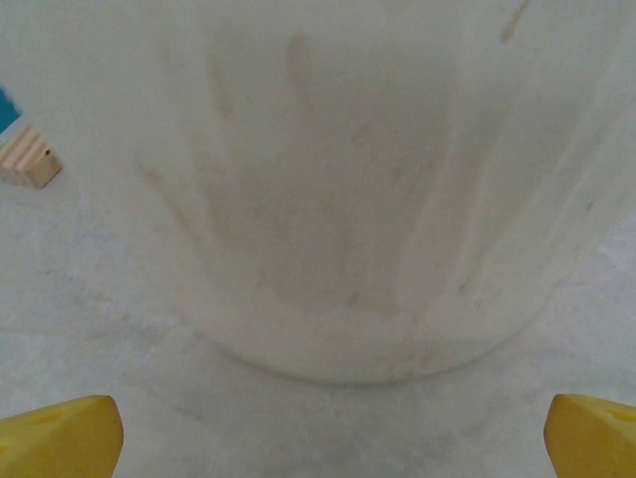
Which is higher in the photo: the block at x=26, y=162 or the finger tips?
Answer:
The block at x=26, y=162
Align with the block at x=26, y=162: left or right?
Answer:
Left
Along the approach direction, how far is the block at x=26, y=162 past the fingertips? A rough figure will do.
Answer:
Roughly 0.17 metres
